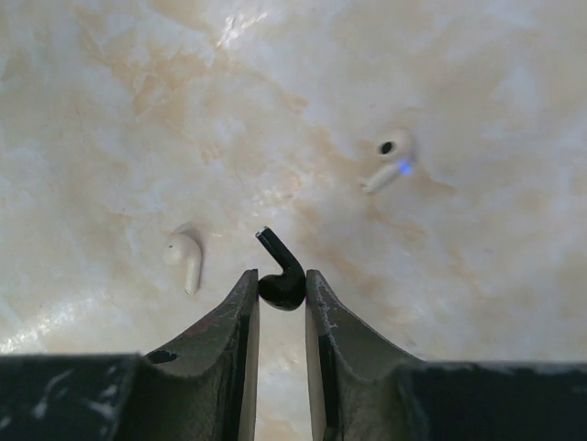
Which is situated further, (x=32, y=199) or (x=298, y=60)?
(x=32, y=199)

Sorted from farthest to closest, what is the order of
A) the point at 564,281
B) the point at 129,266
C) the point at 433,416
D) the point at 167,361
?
the point at 129,266 > the point at 564,281 > the point at 167,361 > the point at 433,416

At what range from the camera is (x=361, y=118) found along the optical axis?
0.18 meters

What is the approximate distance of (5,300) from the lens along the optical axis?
0.23 m

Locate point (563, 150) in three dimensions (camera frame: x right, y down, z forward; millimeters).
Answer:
(119, -31, 173)

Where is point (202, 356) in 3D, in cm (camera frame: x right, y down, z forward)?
(-1.7, 2.5, 7.1)

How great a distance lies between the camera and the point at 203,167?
20.1 cm

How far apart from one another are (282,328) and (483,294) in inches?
3.94

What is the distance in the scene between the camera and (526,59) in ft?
0.56

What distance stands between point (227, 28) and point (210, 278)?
124mm

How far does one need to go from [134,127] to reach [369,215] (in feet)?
0.42

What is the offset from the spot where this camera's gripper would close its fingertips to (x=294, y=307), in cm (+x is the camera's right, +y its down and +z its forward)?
(0.4, 1.1, 0.2)

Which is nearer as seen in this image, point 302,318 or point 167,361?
point 167,361

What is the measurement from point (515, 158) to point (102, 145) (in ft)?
0.67

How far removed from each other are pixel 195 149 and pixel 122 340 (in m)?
0.12

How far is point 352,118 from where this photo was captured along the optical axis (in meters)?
0.19

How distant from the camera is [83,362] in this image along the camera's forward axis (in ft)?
0.11

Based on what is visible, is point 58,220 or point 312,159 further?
point 58,220

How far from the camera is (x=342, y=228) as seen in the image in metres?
0.19

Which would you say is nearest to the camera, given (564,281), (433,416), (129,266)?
(433,416)

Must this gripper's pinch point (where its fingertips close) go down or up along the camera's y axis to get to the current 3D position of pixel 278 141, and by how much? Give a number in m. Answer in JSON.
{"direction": "up", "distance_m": 0.059}

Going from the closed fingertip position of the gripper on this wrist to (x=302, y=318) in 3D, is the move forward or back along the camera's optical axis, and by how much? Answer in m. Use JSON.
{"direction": "forward", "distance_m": 0.054}

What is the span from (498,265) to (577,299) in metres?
0.04

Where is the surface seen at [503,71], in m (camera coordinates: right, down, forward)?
(0.092, -0.065, 0.172)

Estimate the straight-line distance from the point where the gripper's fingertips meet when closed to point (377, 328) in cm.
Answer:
7.3

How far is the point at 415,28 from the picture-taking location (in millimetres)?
176

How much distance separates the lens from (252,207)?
19.9cm
